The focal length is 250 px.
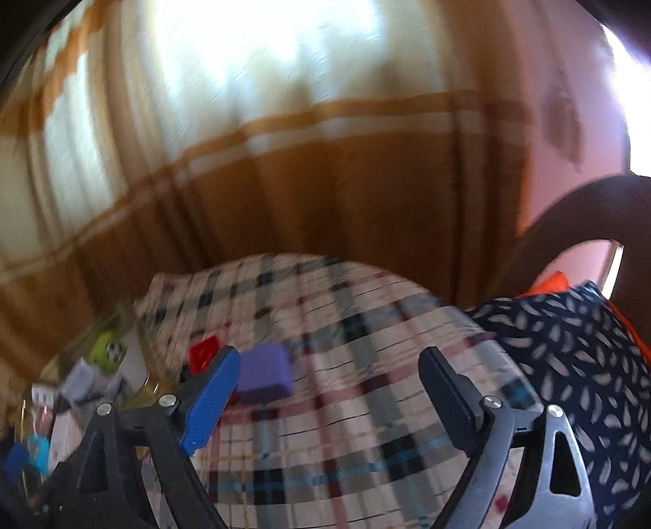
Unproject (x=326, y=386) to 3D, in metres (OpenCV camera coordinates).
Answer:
(-0.002, 0.073, 0.162)

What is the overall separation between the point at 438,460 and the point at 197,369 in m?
0.182

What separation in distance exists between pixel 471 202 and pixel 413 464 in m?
0.356

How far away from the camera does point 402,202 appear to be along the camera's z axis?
42.2 centimetres

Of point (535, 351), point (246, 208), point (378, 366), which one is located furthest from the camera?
point (246, 208)

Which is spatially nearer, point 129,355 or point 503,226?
point 129,355

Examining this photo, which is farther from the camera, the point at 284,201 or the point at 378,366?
the point at 284,201

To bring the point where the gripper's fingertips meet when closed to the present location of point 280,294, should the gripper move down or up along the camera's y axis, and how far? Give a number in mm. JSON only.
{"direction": "up", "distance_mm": 22}

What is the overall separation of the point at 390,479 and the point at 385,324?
11.6cm

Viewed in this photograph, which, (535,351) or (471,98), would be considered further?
(471,98)

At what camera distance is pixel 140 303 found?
305mm

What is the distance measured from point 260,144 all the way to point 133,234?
527 mm

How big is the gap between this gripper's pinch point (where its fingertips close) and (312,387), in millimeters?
53

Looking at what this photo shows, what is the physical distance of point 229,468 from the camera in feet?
0.399

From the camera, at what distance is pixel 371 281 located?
0.234 meters

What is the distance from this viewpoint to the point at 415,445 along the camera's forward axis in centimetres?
11.1

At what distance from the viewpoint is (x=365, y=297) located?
0.219 m

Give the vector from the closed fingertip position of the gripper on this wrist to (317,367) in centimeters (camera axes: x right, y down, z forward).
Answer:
(-0.9, 2.7, 4.8)

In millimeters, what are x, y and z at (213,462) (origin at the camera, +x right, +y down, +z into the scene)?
(-79, 125, 125)

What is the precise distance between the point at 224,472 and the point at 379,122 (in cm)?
48.5

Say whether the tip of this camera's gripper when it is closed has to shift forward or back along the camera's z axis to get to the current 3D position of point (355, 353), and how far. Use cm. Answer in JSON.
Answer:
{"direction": "forward", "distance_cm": 4.7}

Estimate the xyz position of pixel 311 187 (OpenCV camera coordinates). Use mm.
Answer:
(-31, -171, 438)

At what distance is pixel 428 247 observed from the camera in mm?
445

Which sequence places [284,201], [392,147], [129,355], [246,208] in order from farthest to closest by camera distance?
[246,208] → [284,201] → [392,147] → [129,355]

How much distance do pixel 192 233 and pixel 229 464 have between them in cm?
58.0

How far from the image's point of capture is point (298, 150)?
1.320 feet

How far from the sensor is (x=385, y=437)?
0.121m
